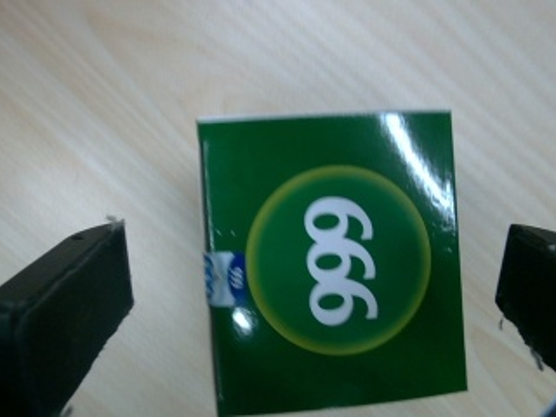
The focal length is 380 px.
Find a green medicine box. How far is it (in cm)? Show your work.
Pixel: (332, 256)
Opposite edges: (205, 268), (457, 254)
Apparent size = √((457 - 205)² + (268 - 254)²) = 252 px
True size ≈ 7.3 cm
Depth = focal length · true size / apparent size = 380 · 7.3 / 252 = 11.0 cm
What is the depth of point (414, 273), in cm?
11.0
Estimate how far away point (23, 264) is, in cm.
17.6
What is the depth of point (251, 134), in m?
0.106
